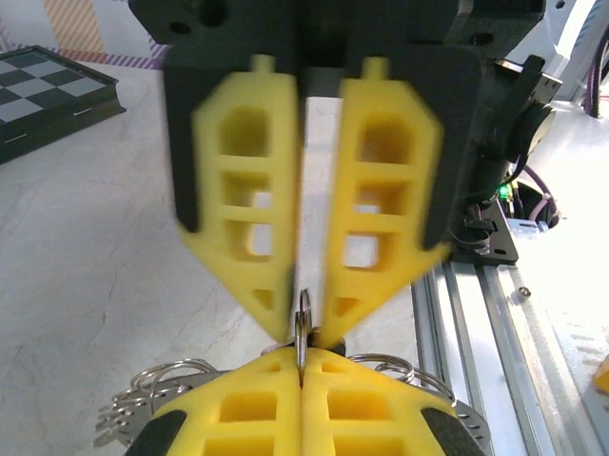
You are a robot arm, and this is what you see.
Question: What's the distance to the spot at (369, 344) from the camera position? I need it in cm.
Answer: about 27.6 cm

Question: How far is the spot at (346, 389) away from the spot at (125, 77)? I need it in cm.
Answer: about 63.3 cm

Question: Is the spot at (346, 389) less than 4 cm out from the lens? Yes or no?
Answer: no

